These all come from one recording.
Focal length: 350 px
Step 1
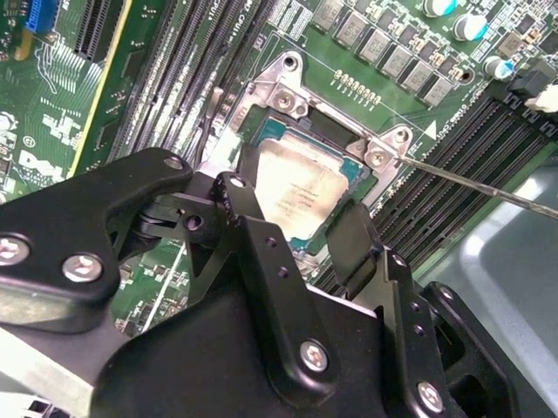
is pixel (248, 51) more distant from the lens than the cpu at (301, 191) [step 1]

no

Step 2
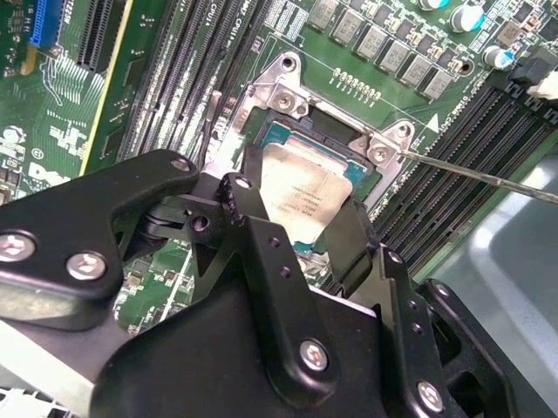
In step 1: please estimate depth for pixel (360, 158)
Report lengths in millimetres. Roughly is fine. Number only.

153

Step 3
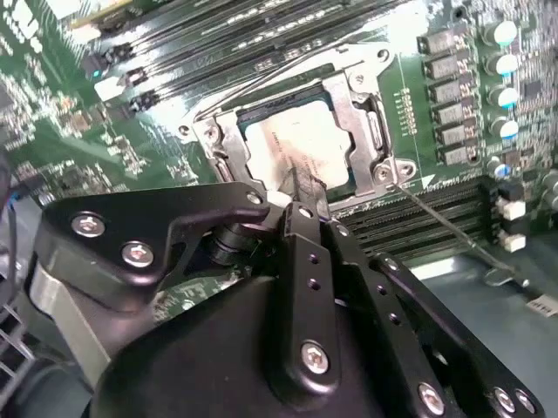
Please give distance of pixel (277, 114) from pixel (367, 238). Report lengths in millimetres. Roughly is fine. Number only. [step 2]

62

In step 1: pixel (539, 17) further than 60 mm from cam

yes

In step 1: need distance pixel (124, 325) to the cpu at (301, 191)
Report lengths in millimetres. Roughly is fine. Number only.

146

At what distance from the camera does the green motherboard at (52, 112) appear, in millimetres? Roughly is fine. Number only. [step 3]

162

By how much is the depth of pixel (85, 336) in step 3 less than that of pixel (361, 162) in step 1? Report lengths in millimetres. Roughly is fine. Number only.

87

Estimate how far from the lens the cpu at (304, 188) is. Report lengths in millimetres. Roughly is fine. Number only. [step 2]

155

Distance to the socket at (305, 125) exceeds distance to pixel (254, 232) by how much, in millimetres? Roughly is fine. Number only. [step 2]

59

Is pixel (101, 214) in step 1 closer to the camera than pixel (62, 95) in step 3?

yes

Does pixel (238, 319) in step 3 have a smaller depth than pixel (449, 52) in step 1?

yes

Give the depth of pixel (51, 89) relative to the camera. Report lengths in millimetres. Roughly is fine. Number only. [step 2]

144

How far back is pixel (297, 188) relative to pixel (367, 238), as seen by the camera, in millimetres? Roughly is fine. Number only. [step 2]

27

